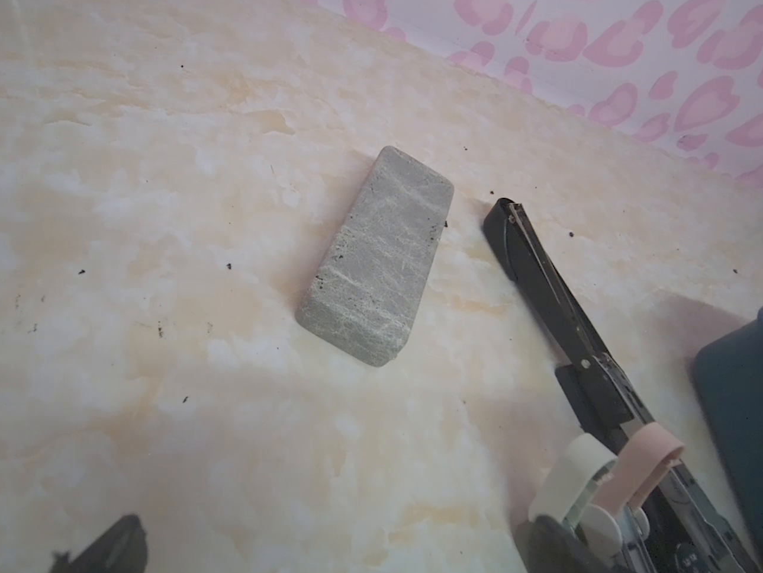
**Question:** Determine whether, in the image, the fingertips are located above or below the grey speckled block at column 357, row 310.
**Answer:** below

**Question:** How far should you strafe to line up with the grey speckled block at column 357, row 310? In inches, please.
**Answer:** 0.6 inches right

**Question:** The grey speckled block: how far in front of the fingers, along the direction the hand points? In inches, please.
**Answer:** 5.6 inches

